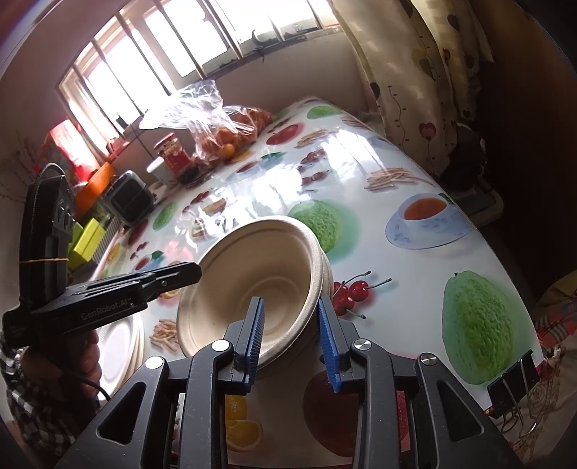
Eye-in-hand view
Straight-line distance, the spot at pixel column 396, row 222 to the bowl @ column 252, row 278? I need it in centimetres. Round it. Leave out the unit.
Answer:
15
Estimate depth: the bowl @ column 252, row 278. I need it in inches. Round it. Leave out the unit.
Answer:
8
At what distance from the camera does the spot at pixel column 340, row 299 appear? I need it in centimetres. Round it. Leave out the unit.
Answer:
18
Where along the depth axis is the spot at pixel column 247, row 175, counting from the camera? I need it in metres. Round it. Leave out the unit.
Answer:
0.39
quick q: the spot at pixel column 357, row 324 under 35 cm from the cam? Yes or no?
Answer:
yes
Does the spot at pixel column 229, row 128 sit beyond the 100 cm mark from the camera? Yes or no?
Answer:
no
